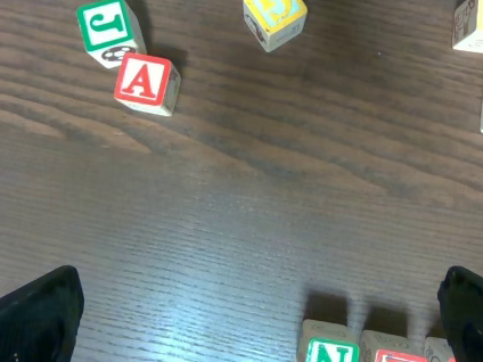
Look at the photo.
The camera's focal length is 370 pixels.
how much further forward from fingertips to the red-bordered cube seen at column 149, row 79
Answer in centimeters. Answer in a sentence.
Along the tool axis, the red-bordered cube seen at column 149, row 79 sits beyond the tool tip by 15.0 cm.

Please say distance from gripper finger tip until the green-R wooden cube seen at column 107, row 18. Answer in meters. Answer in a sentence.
The straight-line distance between the gripper tips and the green-R wooden cube seen at column 107, row 18 is 0.199 m.

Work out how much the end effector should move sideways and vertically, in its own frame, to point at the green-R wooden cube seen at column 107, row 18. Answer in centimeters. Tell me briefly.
Go 9.2 cm to the left and 5.0 cm up.

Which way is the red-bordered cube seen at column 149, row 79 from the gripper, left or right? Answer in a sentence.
Horizontally, the red-bordered cube seen at column 149, row 79 is offset from the gripper to the left.

